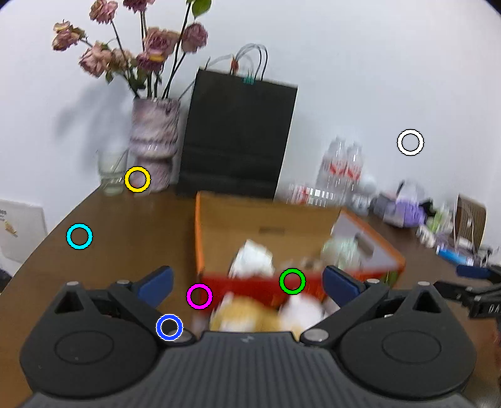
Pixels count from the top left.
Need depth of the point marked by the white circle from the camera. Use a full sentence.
Along the camera's viewing axis, the point marked by the white circle is 75.5 cm out.
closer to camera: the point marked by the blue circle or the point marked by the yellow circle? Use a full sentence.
Of the point marked by the blue circle and the point marked by the yellow circle, the lower depth value goes to the point marked by the blue circle.
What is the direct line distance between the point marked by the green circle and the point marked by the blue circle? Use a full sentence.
The real-world distance between the point marked by the green circle and the point marked by the blue circle is approximately 22.3 cm.
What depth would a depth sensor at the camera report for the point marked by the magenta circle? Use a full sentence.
From where the picture was taken, the point marked by the magenta circle is about 25.5 cm away.
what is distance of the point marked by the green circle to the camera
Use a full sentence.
The point marked by the green circle has a depth from the camera of 26.8 cm.
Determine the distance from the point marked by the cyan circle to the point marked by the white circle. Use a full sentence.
The point marked by the cyan circle and the point marked by the white circle sit about 109.8 cm from each other.
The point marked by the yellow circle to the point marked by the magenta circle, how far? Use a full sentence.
The segment joining the point marked by the yellow circle and the point marked by the magenta circle has a length of 44.0 cm.
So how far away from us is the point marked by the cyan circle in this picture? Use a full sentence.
The point marked by the cyan circle has a depth from the camera of 34.9 cm.
